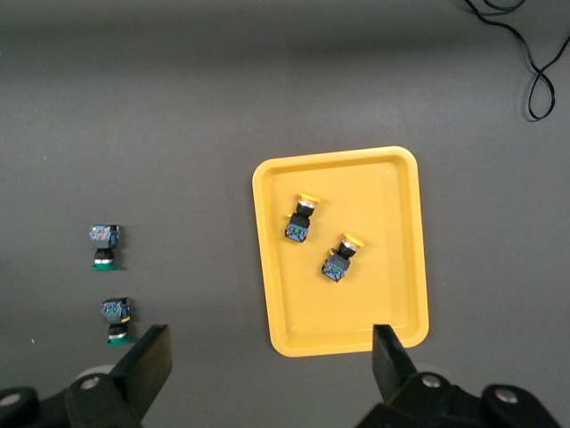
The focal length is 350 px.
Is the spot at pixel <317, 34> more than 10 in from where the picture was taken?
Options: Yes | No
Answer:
Yes
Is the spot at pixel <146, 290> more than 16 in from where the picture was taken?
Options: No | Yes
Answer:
Yes
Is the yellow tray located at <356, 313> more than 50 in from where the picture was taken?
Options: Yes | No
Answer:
No
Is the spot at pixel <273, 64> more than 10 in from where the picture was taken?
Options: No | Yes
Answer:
Yes
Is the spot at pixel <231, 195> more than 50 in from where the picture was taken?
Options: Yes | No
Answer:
No
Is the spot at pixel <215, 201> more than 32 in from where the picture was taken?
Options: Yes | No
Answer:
No
